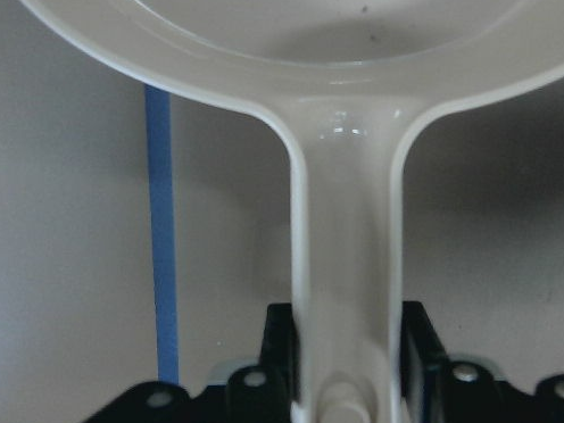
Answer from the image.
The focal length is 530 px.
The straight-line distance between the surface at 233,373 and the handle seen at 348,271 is 6 centimetres.
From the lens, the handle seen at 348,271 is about 16 centimetres away.
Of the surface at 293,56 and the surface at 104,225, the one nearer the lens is the surface at 293,56.
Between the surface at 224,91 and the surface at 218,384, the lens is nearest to the surface at 218,384.
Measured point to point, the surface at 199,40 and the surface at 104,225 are 9 centimetres apart.
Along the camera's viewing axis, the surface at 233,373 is 11 centimetres out.
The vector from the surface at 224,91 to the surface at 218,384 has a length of 8 centimetres.
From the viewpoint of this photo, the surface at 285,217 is 23 centimetres away.
